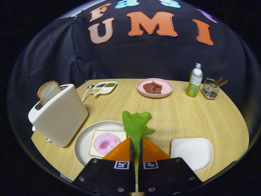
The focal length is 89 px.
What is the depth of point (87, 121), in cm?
30.6
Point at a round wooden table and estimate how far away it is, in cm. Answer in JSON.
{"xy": [178, 117], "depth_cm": 30.4}
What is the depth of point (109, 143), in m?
0.198
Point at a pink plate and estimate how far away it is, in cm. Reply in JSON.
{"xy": [167, 88], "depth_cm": 48.4}
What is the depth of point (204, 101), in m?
0.367
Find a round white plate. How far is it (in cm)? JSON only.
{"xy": [82, 144], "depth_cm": 19.7}
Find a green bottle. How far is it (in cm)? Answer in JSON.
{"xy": [194, 81], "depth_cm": 34.2}
